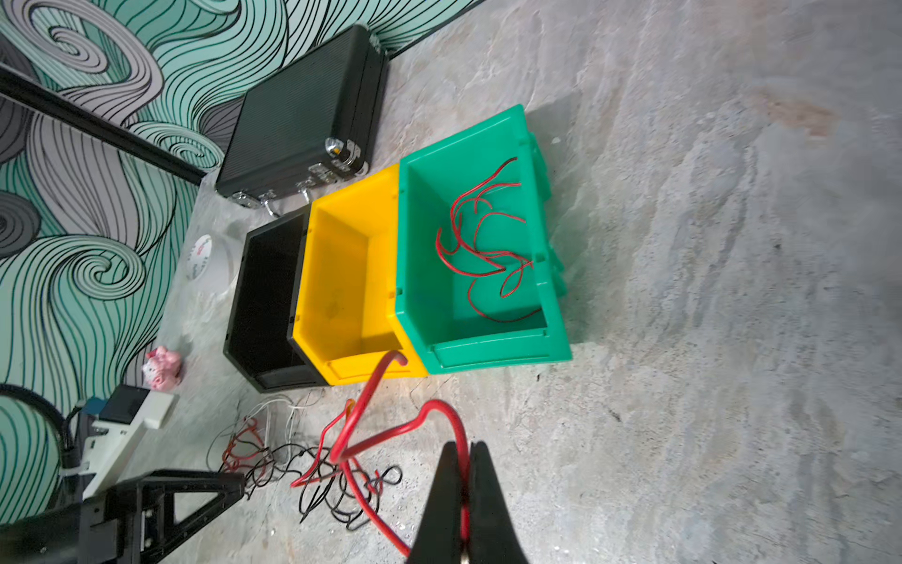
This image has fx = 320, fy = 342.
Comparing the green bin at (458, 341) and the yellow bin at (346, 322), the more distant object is the yellow bin.
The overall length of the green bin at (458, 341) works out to 7.1 inches.
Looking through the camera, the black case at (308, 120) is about 17.1 inches away.
